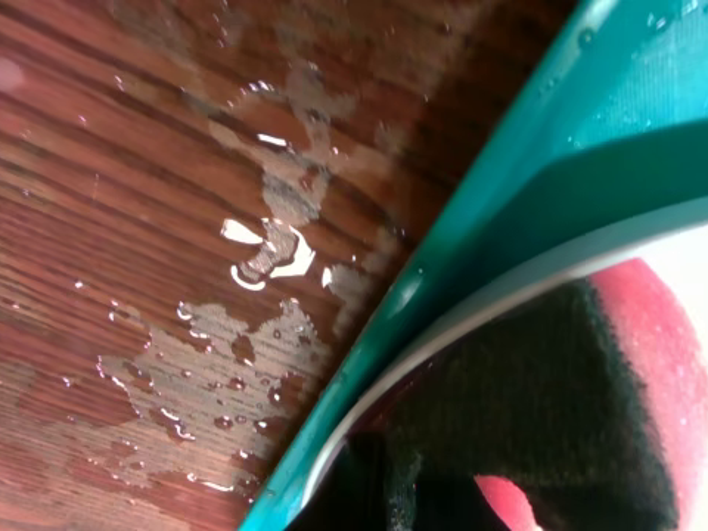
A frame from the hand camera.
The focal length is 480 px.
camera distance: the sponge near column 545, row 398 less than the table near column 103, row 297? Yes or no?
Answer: yes
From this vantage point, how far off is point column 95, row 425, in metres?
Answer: The depth is 0.134 m.
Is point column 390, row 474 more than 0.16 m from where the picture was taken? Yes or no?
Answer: no
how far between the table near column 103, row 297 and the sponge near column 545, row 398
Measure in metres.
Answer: Close to 0.093 m.
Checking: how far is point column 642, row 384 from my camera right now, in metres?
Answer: Close to 0.086 m.
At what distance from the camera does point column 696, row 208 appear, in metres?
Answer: I'd estimate 0.072 m.
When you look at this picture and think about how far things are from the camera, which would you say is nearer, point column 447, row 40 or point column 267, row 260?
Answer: Point column 447, row 40, by the look of it.
